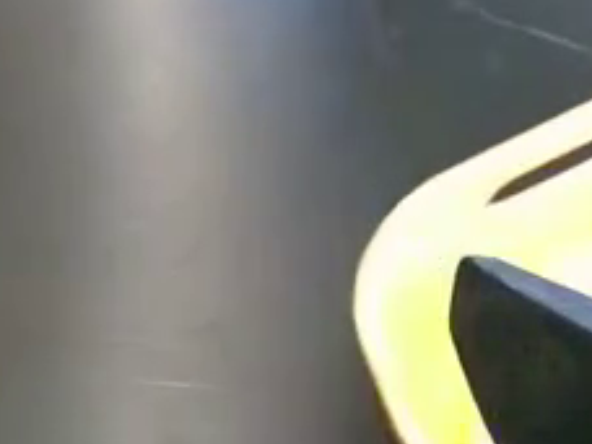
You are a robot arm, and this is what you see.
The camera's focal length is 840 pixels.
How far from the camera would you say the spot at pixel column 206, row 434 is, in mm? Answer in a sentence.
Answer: I'd say 260 mm.
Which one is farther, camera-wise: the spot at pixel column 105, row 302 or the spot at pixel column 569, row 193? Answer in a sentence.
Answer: The more distant is the spot at pixel column 105, row 302.
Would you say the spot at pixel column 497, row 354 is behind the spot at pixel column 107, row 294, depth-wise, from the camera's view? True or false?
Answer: False.
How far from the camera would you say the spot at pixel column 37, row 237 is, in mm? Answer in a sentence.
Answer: It's roughly 284 mm from the lens.
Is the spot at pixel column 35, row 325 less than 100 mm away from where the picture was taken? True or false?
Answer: False.
